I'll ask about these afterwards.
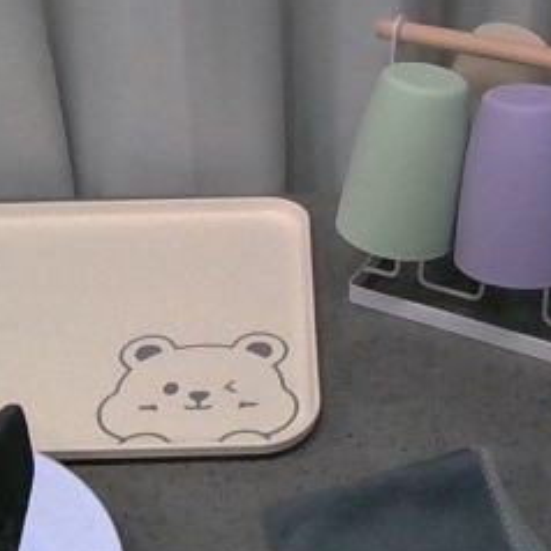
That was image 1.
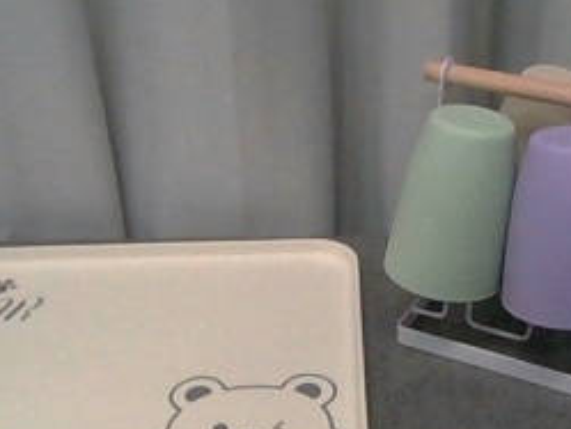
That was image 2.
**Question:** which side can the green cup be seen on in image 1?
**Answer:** right

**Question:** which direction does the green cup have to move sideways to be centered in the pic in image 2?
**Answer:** left

